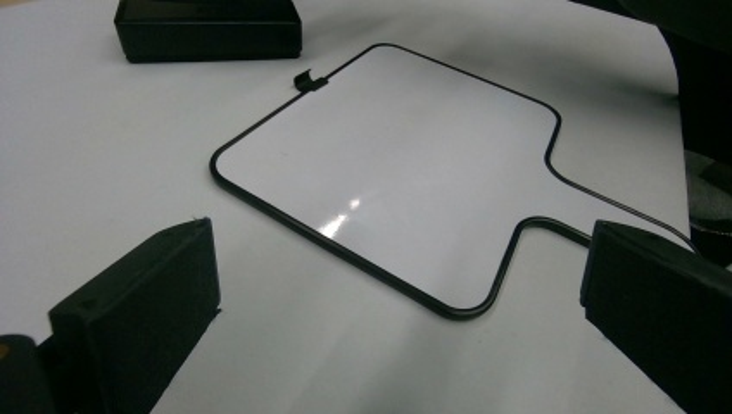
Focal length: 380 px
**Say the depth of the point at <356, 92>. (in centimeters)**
26.3 centimeters or so.

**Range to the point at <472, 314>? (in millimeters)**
Approximately 160 millimeters.

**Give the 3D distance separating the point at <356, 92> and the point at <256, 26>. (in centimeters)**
Close to 8.7 centimeters.

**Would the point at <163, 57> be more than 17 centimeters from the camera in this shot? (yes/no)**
yes

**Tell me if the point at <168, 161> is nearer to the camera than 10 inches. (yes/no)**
yes

